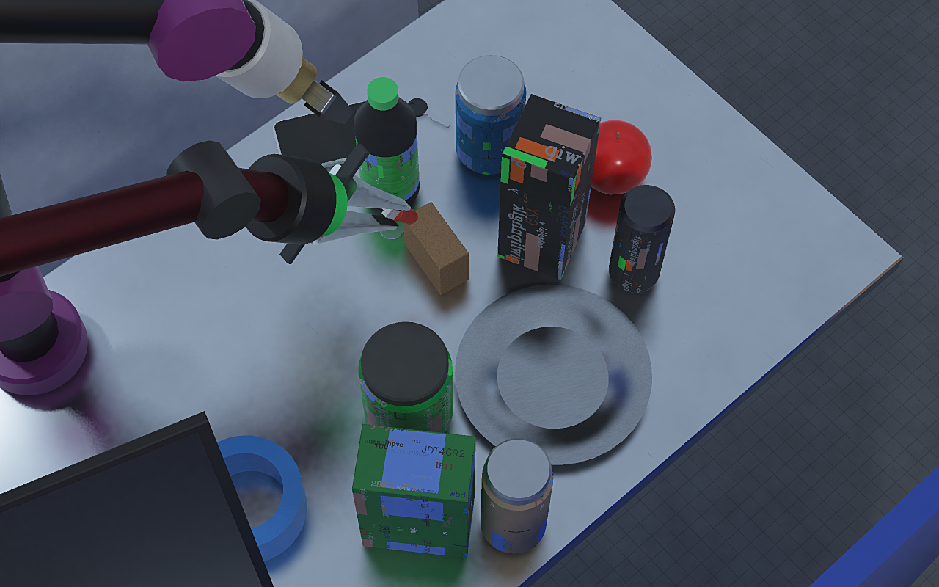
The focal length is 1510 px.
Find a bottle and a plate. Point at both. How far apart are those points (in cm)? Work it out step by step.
Bottle: at (388, 141), depth ≈ 148.3 cm
Plate: at (554, 372), depth ≈ 151.0 cm
Offset in the image plane ≈ 28.1 cm
Depth offset = 151.0 − 148.3 = 2.7 cm
Straight-line distance = √(offset in the image plane² + depth offset²) = √(28.1² + 2.7²) = 28.2 cm
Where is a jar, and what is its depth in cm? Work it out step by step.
Position in the image: (516, 495)
Edge pixels: (481, 494), (550, 496)
Span in the image = √((550 − 481)² + (496 − 494)²) = 69 px
Actual span ≈ 6.1 cm
Distance from the camera = focal length × actual span / span in the image = 1510 × 6.1 / 69 = 133.5 cm
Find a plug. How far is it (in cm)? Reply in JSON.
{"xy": [401, 216], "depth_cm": 142.8}
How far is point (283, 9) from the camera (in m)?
1.97
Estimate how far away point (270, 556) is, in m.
1.42
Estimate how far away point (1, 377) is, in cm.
147.3
